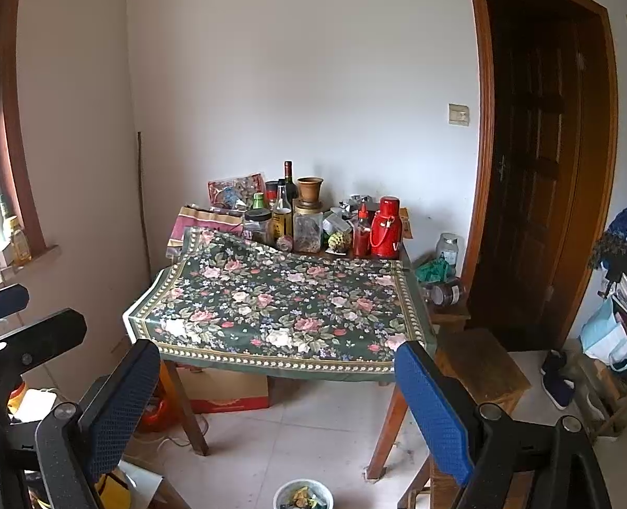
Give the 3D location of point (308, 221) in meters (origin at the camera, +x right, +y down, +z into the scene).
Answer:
(-0.017, -0.107, 1.055)

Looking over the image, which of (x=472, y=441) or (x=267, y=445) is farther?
(x=267, y=445)

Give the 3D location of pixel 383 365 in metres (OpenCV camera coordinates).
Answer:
(0.161, 0.244, 0.673)

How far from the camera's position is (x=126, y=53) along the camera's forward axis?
1087 mm

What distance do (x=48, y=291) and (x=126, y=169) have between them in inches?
26.66

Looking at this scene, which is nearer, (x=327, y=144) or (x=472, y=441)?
(x=472, y=441)

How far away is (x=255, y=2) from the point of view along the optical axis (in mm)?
993

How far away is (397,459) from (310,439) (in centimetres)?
36.6

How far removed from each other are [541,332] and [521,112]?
142.6cm

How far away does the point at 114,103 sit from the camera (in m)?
1.088

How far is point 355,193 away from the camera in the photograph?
1.310 meters

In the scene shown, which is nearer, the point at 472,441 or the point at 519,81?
the point at 472,441

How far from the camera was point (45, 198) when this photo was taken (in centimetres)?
79.5

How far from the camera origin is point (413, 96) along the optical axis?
3.660ft

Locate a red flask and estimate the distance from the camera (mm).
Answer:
(387, 228), 978 mm

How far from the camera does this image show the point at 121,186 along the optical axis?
122.0 centimetres

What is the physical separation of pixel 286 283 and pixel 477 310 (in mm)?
1621

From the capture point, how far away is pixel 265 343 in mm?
684
